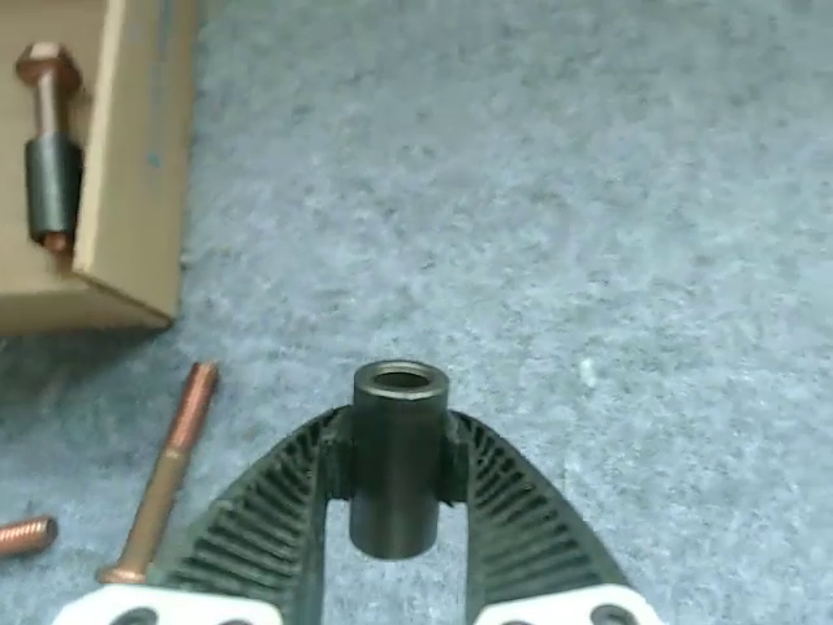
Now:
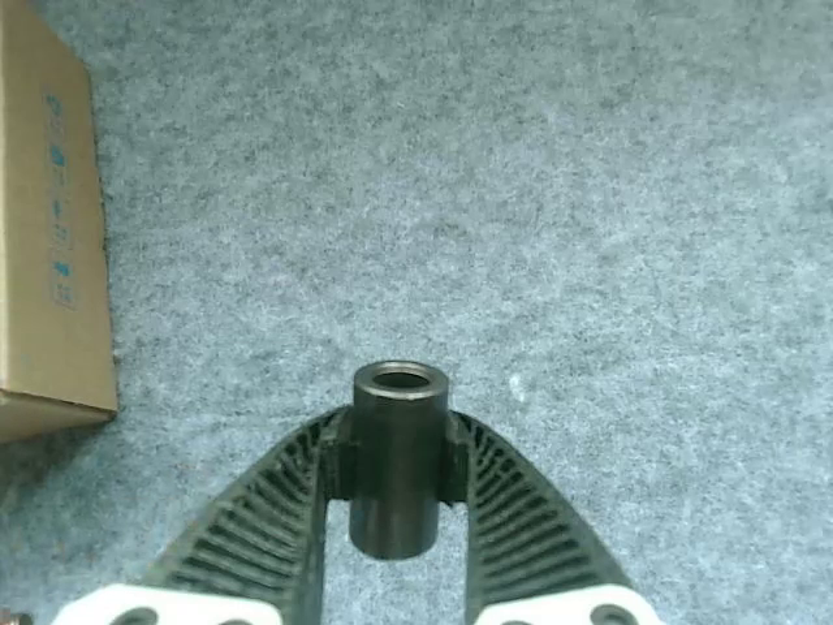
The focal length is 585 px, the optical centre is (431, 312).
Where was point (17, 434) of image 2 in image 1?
[76, 320]
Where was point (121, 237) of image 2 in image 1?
[207, 138]
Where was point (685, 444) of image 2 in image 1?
[744, 458]
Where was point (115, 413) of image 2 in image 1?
[173, 320]
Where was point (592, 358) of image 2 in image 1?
[668, 356]
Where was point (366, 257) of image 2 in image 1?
[457, 210]
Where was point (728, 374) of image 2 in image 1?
[800, 397]
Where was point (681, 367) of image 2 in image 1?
[756, 382]
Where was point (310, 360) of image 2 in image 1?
[381, 305]
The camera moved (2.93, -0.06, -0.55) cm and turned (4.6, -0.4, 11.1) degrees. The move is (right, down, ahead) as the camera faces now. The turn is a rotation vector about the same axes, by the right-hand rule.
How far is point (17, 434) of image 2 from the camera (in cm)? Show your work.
In image 1: (76, 320)
Lens distortion: small
With the camera's turn undone = (76, 320) rotated by (-4.6, 0.4, -11.1) degrees = (91, 435)
Shift in x = 91 - 17 = 74 px
Pixels from centre = 91 - 431 = -340 px
Depth = (focal length × move right - pixels from centre × move ahead) / shift = (585 × 2.93 - (-340) × (-0.55)) / 74 = (1714.05 - 187) / 74 = 1527.05 / 74 = 20.6 cm
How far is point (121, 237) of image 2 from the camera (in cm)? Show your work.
In image 1: (207, 138)
Lens distortion: small
With the camera's turn undone = (207, 138) rotated by (-4.6, 0.4, -11.1) degrees = (191, 233)
Shift in x = 191 - 121 = 70 px
Pixels from centre = 191 - 431 = -240 px
Depth = (focal length × move right - pixels from centre × move ahead) / shift = (585 × 2.93 - (-240) × (-0.55)) / 70 = (1714.05 - 132) / 70 = 1582.05 / 70 = 22.6 cm
